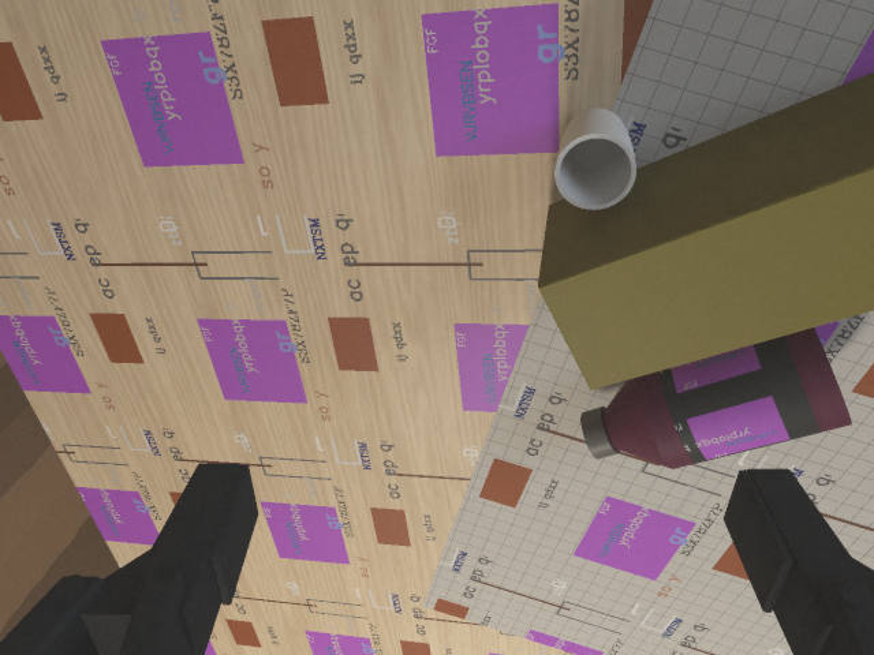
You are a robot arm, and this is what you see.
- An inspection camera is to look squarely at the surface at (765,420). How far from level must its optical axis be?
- 84°
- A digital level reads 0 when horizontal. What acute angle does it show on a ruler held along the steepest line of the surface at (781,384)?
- 37°
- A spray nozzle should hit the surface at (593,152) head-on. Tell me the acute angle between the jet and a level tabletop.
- 90°
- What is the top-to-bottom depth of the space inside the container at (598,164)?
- 0.045 metres
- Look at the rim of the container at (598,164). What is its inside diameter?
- 0.032 metres
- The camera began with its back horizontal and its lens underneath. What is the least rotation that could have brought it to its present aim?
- 35°
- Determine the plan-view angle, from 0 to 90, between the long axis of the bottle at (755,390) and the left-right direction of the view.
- 31°
